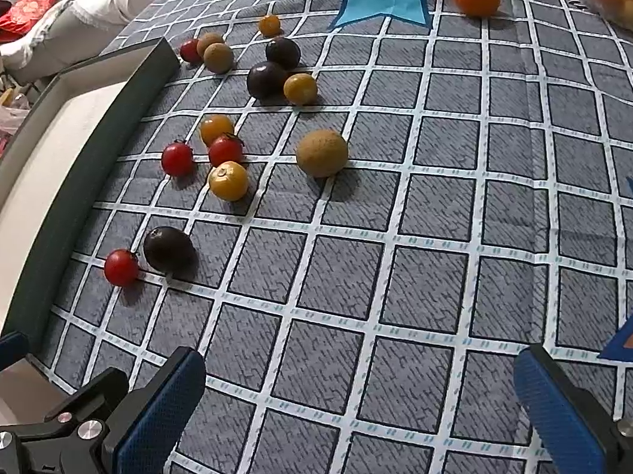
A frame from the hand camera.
Q1. To push the red tomato seen at x=121, y=267 closer to the brown kiwi, which way in the camera image should the gripper shove it, right or left?
(A) left (B) right
A1. B

Q2. Sweeping a ruler's edge top-to-bottom across the picture, which object does it meet first, the brown kiwi or the dark plum?
(A) the dark plum (B) the brown kiwi
A2. B

Q3. If someone pokes the left side of the dark plum from the camera's perspective, does it slide closer or farther with respect to the brown kiwi?
(A) farther (B) closer
A3. B

Q4. Would the dark plum appear on the left or right if this photo were shown unmirrored?
(A) right (B) left
A4. B

Q5. Trimming the image from the top edge downward, which of the brown kiwi or the red tomato seen at x=121, y=267 stays visible longer?
(A) the brown kiwi (B) the red tomato
A5. B

